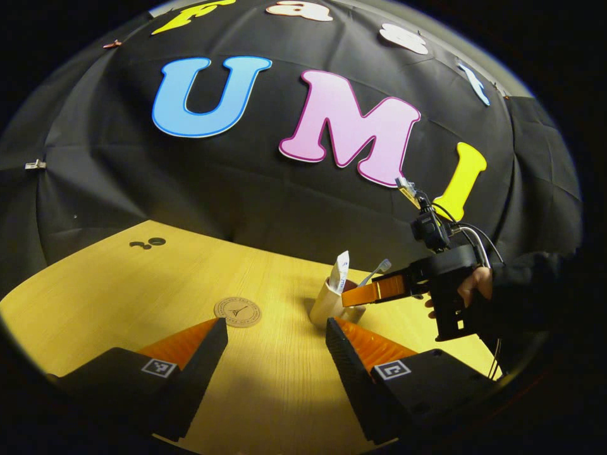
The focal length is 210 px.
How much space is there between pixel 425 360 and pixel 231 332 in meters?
0.309

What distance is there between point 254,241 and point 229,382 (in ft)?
1.495

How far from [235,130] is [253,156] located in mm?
94

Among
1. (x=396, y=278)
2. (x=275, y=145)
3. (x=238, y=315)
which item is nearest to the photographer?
(x=396, y=278)

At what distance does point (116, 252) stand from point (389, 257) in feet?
2.658

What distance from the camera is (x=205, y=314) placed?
0.986ft

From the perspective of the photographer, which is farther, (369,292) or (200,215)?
(200,215)

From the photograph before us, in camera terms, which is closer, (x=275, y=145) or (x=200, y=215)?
(x=275, y=145)

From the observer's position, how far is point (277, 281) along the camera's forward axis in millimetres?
476

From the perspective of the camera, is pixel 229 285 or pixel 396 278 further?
pixel 229 285

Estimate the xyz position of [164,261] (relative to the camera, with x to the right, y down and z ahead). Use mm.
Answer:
(-331, 91, 399)

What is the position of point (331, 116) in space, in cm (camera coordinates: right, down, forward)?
(7.8, -31.9, 44.2)

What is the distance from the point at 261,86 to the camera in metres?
0.395

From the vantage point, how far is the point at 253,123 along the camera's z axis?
0.440 meters

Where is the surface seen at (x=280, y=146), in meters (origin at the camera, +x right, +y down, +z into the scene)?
(-0.053, -0.232, 0.469)

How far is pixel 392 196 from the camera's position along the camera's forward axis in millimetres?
541

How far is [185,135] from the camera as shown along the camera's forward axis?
0.422 m

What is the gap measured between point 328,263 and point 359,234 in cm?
14.6

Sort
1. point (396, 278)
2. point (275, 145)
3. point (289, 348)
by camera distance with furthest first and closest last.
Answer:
point (275, 145)
point (289, 348)
point (396, 278)

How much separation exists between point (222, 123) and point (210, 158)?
0.114 m

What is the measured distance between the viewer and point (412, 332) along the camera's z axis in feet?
1.278

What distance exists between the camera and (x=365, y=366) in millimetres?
81

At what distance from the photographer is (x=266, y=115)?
1.420ft
